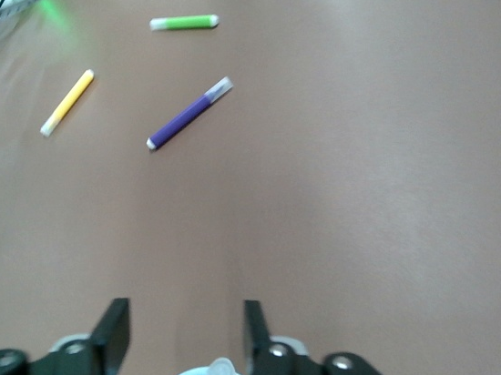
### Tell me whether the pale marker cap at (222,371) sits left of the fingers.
No.

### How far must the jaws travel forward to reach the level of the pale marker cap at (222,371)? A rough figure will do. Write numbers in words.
Thirty-four millimetres.

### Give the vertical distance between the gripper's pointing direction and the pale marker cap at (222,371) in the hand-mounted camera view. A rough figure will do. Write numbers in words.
Fifty millimetres down.

